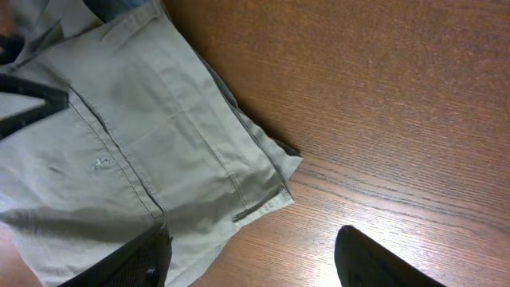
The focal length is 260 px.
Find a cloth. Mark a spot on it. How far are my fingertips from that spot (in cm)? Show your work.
Where the fingertips would meet: at (252, 237), depth ~ 9.5 cm
Cloth: at (153, 155), depth ~ 24.7 cm
Ahead = object depth - fingertip depth = 24.7 - 9.5 = 15.2 cm
Right of the fingertips ~ -9.5 cm
Down from the fingertips ~ -2.3 cm
Total distance = sqrt(ahead**2 + right**2 + down**2) = sqrt(15.2**2 + (-9.5)**2 + (-2.3)**2) = 18.1 cm
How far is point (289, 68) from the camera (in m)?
0.220
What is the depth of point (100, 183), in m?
0.260
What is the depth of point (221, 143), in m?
0.235
